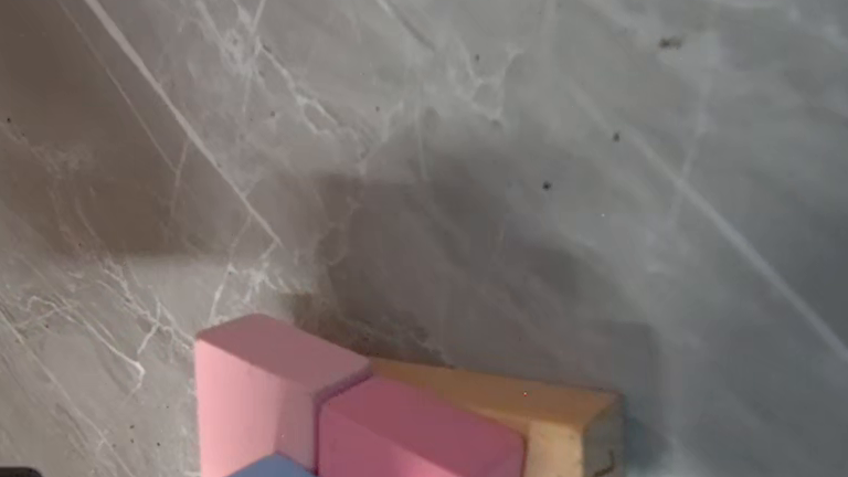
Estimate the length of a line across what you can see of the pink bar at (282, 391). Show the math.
Physical span ~ 2.3 cm
Endpoints: (278, 320), (286, 457)
Span in the image = sqrt((286 - 278)**2 + (457 - 320)**2) = 137 px
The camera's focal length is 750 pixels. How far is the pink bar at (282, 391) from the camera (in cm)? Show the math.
Distance = focal length * physical span / span in the image = 750 * 2.3 / 137 = 12.6 cm
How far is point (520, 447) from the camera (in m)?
0.107
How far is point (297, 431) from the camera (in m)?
0.117
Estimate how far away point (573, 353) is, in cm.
11.8
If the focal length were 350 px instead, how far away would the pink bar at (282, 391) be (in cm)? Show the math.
Distance = focal length * physical span / span in the image = 350 * 2.3 / 137 = 5.9 cm
